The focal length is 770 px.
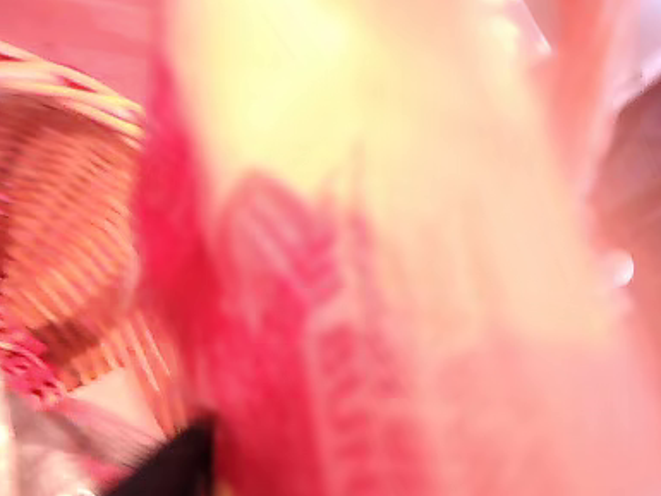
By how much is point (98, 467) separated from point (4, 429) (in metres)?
0.034

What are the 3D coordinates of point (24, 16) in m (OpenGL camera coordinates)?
(-0.182, 0.138, -0.457)

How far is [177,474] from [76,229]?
8.05 inches

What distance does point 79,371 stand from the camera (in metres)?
0.309

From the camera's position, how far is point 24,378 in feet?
0.958

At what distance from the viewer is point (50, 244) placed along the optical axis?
0.296 m

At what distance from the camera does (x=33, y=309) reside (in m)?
0.306

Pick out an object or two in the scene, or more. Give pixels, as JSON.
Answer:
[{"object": "blurred bag", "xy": [395, 362]}]

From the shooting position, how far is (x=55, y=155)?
0.875 feet

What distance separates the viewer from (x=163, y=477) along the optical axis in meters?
0.103

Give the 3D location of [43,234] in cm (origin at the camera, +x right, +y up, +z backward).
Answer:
(-11.1, 0.5, -29.4)

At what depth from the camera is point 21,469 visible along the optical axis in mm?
191

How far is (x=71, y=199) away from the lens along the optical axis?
0.282m
